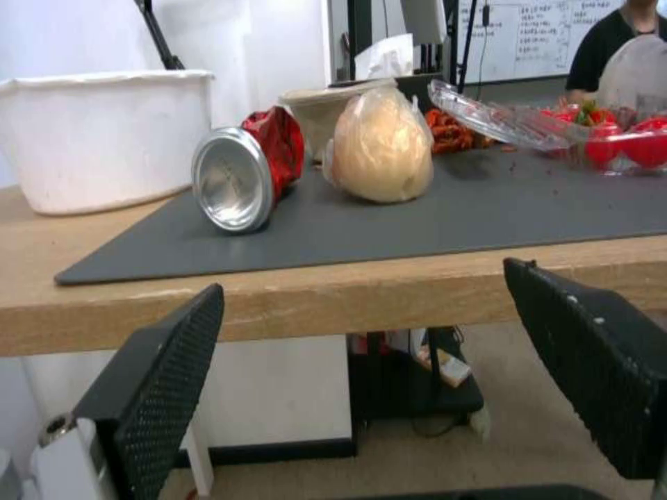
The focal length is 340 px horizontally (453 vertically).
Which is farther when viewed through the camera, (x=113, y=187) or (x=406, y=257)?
(x=113, y=187)

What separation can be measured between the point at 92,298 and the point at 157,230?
92 mm

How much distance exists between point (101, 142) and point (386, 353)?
115.6cm

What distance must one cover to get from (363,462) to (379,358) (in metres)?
0.31

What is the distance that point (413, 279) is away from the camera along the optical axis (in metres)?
0.16

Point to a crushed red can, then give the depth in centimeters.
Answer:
[240,177], 21.8 centimeters

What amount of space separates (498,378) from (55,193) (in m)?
1.37

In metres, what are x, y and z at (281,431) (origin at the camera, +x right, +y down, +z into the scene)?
(-0.160, 0.415, 1.059)

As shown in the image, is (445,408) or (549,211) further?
(445,408)

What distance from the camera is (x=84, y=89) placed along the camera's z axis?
286 mm

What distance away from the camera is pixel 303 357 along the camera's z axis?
0.99 metres

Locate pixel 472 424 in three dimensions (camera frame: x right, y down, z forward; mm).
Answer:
(456, 416, 1102)

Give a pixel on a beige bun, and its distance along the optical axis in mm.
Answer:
(381, 149), 245 mm

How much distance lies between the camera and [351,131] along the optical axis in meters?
0.25

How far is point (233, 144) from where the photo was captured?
0.21 meters

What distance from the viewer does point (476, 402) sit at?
109.1 cm

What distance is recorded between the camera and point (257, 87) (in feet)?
2.47

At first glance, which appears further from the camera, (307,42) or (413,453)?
(413,453)

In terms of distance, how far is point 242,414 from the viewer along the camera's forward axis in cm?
104.0
